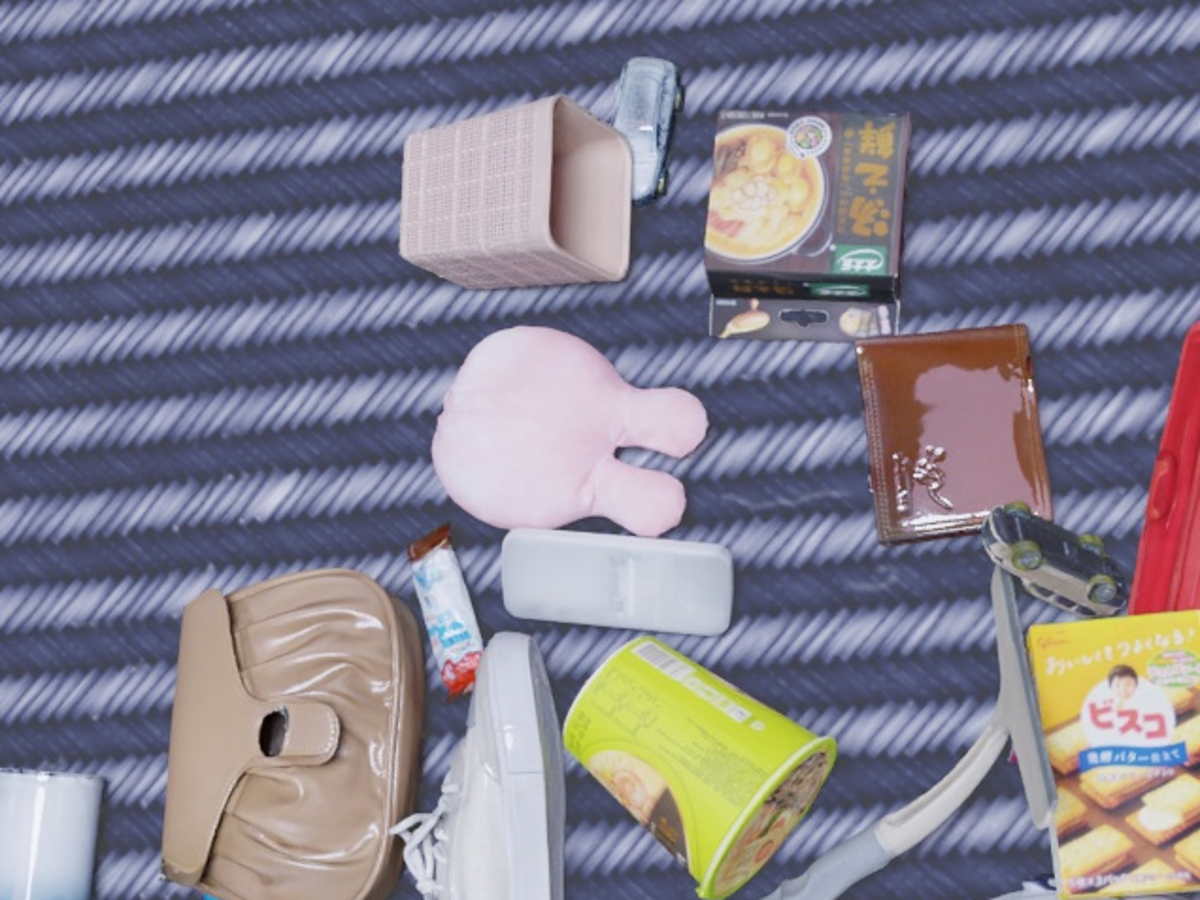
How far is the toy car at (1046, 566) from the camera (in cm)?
94.6
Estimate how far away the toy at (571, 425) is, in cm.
101.4
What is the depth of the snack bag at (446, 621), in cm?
102.2
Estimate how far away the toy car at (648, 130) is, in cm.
104.5
